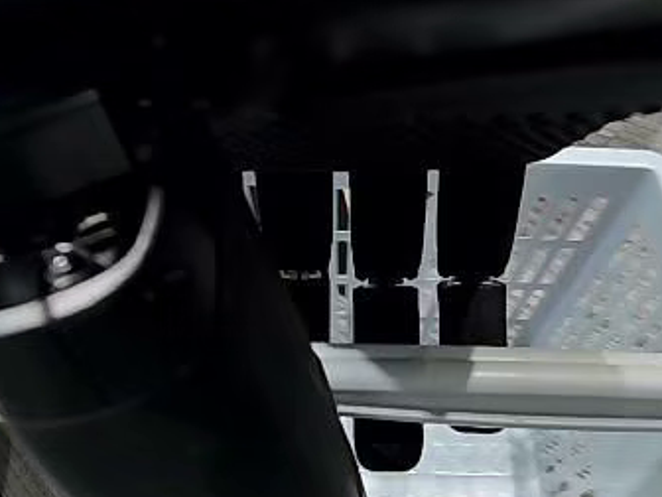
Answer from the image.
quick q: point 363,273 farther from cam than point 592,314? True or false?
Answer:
False
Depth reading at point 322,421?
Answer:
Around 70 millimeters.
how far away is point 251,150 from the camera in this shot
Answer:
The camera is 71 millimeters from point 251,150.
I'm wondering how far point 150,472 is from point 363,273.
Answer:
Around 77 millimeters.
